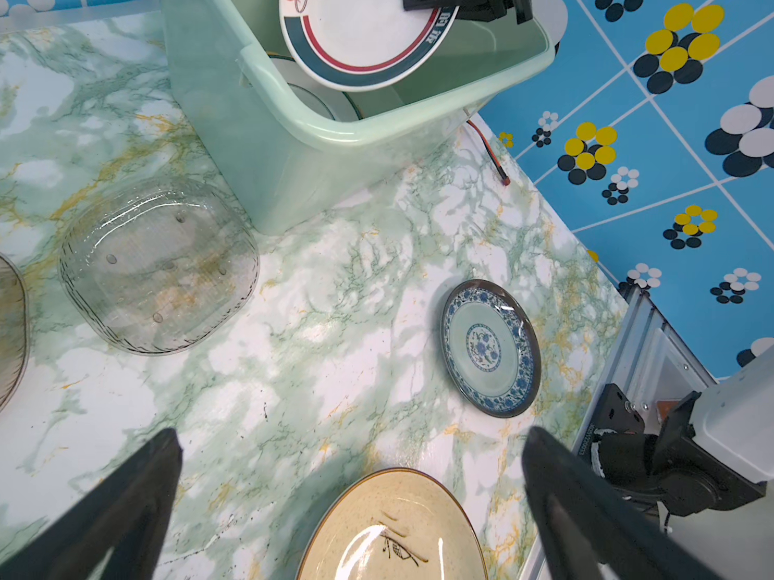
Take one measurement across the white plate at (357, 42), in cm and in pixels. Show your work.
True size ≈ 15.7 cm
Opposite edges: (280, 22), (452, 22)
Apparent size = 452 − 280 = 172 px
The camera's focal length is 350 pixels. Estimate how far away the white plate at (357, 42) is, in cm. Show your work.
Depth = focal length × true size ÷ apparent size = 350 × 15.7 ÷ 172 = 31.9 cm
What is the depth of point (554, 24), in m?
0.542
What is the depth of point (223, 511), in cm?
27.4
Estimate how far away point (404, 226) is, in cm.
46.4
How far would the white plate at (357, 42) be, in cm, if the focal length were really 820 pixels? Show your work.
Depth = focal length × true size ÷ apparent size = 820 × 15.7 ÷ 172 = 74.8 cm
